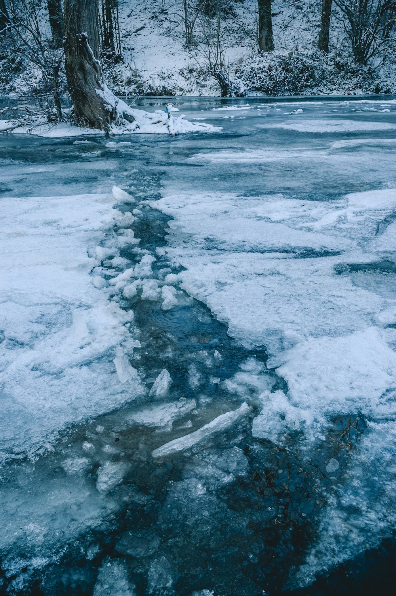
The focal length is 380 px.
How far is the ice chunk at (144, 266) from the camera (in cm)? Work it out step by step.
Edges: (147, 254), (141, 277)
Actual span ≈ 14.5 cm
Apparent span = sqrt((147 - 141)^2 + (277 - 254)^2) = 24 px
Distance from the camera = focal length * actual span / apparent span = 380 * 14.5 / 24 = 229.6 cm
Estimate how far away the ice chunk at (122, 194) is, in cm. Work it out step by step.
Edges: (112, 188), (134, 201)
Actual span ≈ 24.0 cm
Apparent span = sqrt((134 - 112)^2 + (201 - 188)^2) = 26 px
Distance from the camera = focal length * actual span / apparent span = 380 * 24.0 / 26 = 350.8 cm
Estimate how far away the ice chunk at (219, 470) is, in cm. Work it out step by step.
Edges: (184, 478), (243, 450)
Actual span ≈ 19.8 cm
Apparent span = sqrt((243 - 184)^2 + (478 - 450)^2) = 65 px
Distance from the camera = focal length * actual span / apparent span = 380 * 19.8 / 65 = 115.8 cm
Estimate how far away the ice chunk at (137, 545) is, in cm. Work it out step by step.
Edges: (115, 546), (160, 540)
Actual span ≈ 11.6 cm
Apparent span = sqrt((160 - 115)^2 + (546 - 540)^2) = 45 px
Distance from the camera = focal length * actual span / apparent span = 380 * 11.6 / 45 = 98.0 cm
